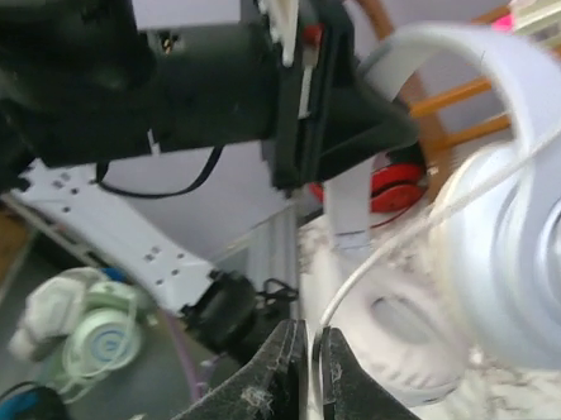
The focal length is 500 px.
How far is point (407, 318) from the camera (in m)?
0.28
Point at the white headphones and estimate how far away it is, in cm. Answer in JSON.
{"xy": [538, 246], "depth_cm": 16.2}
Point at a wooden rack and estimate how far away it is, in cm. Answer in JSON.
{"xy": [426, 106], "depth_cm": 49.3}
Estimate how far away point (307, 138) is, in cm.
24.8
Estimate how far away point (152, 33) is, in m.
0.21
